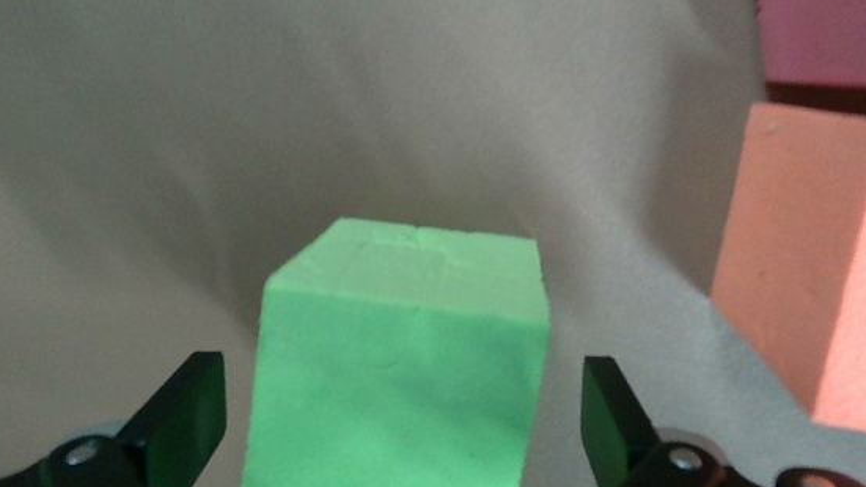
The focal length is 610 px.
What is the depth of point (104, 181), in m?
0.187
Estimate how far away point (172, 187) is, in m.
0.185
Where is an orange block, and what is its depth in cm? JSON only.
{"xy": [827, 280], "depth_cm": 11.8}
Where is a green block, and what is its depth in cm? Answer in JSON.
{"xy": [401, 351], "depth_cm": 12.1}
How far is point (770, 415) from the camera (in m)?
0.180
